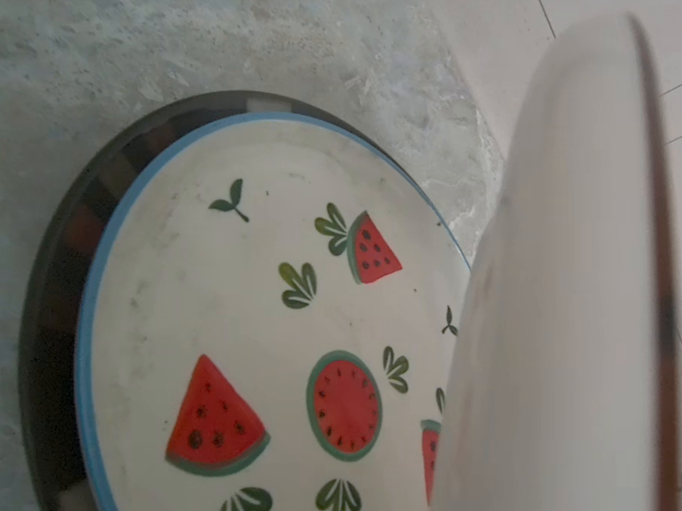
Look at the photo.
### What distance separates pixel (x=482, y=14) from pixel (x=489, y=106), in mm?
Somewhere around 71 mm.

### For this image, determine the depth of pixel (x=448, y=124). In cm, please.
38.5 cm or so.

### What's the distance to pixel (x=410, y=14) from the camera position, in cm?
39.4 cm, roughly.

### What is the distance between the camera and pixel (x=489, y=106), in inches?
18.5 in or so.

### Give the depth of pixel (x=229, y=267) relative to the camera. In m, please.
Somewhere near 0.190 m.

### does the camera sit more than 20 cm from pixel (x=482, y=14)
yes

